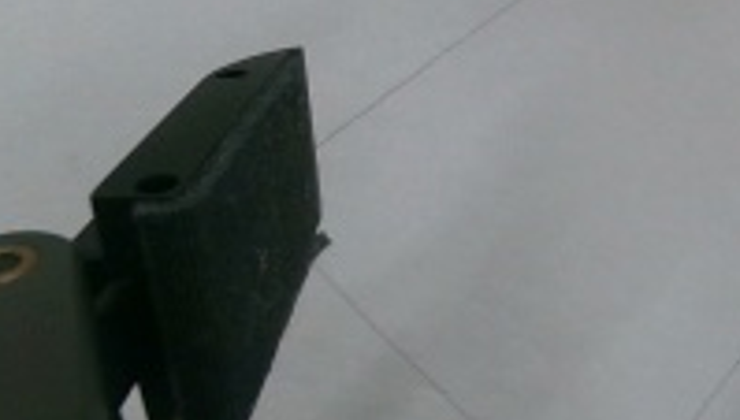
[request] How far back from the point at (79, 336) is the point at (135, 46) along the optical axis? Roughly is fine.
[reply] about 11cm
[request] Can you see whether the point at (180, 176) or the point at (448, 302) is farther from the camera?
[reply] the point at (448, 302)
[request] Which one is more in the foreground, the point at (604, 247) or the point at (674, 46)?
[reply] the point at (604, 247)
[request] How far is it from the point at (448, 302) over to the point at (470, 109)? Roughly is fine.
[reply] about 5cm
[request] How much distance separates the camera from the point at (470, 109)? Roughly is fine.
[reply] about 18cm
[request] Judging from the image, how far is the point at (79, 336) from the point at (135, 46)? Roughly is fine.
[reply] about 12cm
